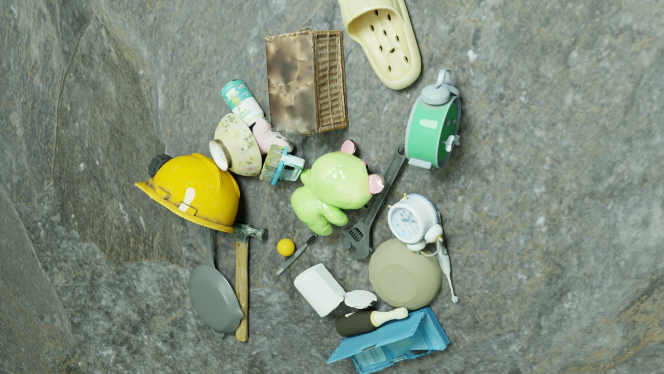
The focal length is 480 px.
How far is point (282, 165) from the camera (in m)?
0.97
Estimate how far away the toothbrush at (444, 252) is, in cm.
91.4
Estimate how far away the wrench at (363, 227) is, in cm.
94.0
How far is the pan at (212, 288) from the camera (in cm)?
120.4
